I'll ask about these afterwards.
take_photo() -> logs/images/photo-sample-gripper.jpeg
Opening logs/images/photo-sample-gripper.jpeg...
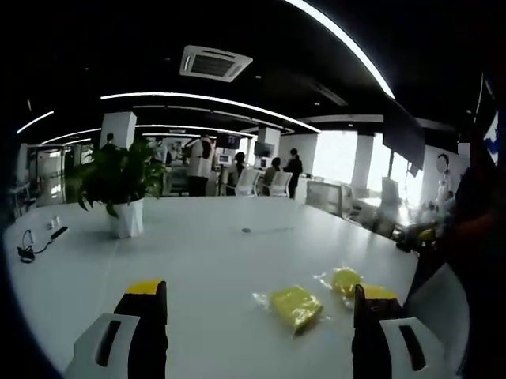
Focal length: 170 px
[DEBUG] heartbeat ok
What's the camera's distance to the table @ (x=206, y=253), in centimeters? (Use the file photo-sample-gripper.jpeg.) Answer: ~46.3cm
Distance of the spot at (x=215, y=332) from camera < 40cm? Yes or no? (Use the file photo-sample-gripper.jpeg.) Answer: yes
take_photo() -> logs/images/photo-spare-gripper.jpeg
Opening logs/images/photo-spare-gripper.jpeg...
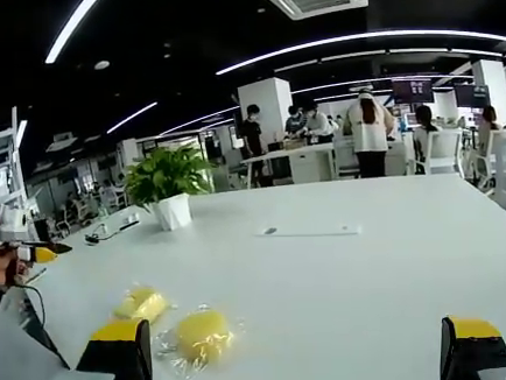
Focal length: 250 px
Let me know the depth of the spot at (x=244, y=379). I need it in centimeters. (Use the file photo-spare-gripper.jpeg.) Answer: ~23.2cm
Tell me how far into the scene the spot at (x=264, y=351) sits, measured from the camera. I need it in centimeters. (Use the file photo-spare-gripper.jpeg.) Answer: ~27.2cm
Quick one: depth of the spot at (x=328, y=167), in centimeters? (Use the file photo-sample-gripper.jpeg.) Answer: ~509.8cm
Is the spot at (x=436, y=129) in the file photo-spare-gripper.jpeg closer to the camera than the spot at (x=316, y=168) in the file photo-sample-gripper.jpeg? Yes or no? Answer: yes
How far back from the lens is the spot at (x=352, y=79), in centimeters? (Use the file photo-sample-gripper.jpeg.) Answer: ~211.3cm
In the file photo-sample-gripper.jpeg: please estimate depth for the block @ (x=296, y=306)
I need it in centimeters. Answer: ~26.2cm
